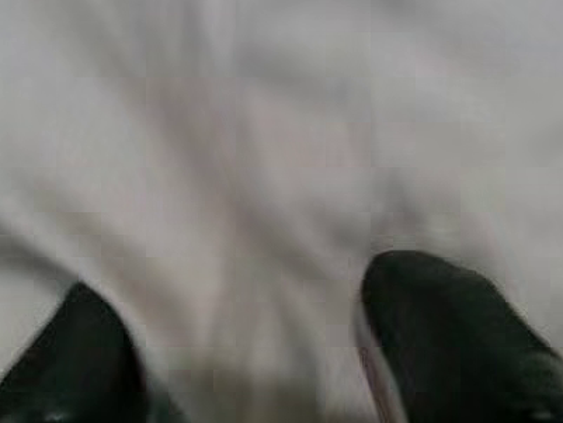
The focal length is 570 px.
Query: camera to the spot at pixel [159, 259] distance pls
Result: 8 cm from the camera.
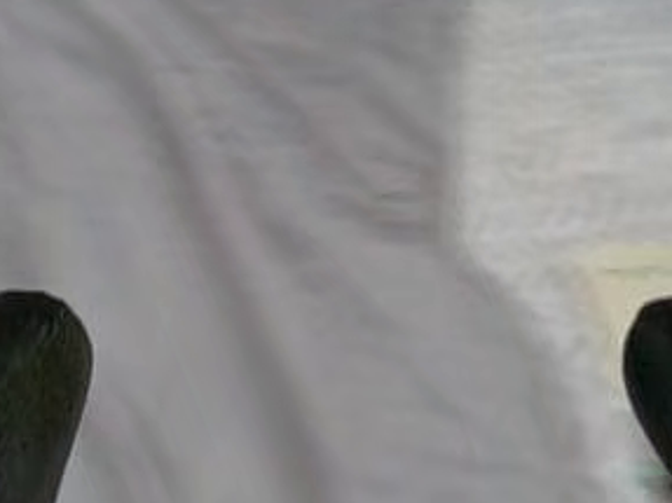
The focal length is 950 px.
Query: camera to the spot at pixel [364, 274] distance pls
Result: 53 cm from the camera.
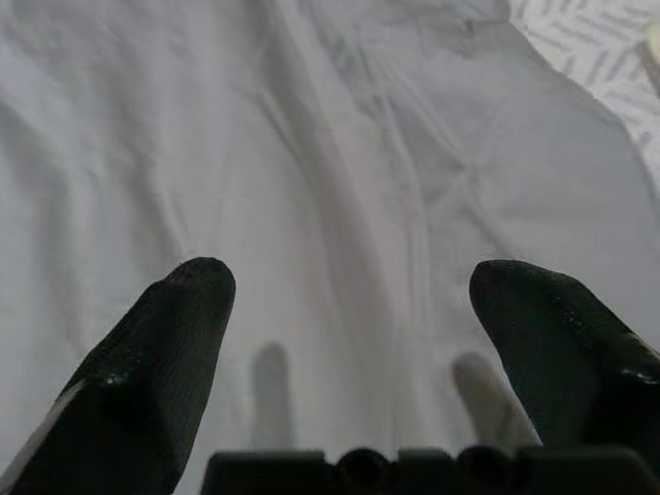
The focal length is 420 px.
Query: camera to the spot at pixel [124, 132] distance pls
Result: 28 cm from the camera.
